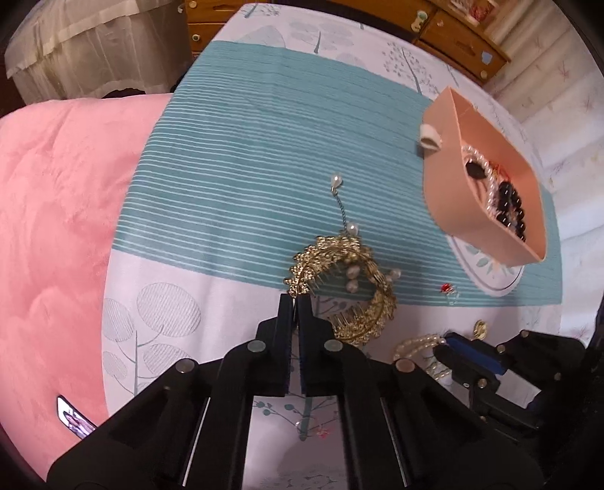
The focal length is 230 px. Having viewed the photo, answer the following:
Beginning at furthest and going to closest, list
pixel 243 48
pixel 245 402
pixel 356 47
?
pixel 356 47 > pixel 243 48 > pixel 245 402

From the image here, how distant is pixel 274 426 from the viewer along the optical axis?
0.372 ft

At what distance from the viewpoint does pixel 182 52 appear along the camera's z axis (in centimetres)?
69.7

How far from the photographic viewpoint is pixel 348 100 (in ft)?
0.59

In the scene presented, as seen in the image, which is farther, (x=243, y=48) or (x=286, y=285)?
(x=243, y=48)

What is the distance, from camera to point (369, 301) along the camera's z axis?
5.56 inches

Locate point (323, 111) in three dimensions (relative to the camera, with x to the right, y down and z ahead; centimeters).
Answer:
(2.2, -10.3, 17.0)

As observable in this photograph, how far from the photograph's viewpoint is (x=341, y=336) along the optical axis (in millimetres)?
131

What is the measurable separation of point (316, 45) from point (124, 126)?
310 millimetres

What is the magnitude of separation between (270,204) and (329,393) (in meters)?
0.11

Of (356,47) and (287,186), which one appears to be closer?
(287,186)

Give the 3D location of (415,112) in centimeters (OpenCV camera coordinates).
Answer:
(12.5, -13.0, 19.4)

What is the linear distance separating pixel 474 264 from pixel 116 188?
42.7cm

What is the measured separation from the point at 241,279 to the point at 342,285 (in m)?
0.06

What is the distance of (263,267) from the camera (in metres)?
0.14

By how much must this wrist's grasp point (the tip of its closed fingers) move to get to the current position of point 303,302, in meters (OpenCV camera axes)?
(0.004, -0.002, -0.018)

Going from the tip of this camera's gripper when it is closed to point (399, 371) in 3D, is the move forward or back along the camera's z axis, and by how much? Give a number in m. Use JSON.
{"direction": "back", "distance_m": 0.067}

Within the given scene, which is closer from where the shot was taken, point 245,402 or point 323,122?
point 245,402

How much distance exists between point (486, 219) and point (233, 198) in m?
0.17

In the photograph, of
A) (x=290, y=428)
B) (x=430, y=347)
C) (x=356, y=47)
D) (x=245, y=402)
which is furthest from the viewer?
(x=356, y=47)

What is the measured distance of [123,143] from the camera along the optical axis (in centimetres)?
25.8

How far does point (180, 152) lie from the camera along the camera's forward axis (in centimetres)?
14.3

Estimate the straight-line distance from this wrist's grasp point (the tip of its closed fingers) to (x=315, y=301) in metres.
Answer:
0.01

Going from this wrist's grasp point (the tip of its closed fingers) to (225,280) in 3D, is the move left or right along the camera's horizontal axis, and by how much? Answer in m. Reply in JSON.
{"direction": "left", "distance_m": 0.041}

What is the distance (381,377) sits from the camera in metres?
0.07

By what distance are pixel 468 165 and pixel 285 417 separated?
25.7cm

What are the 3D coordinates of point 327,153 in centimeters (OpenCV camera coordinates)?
(2.3, -6.0, 16.0)
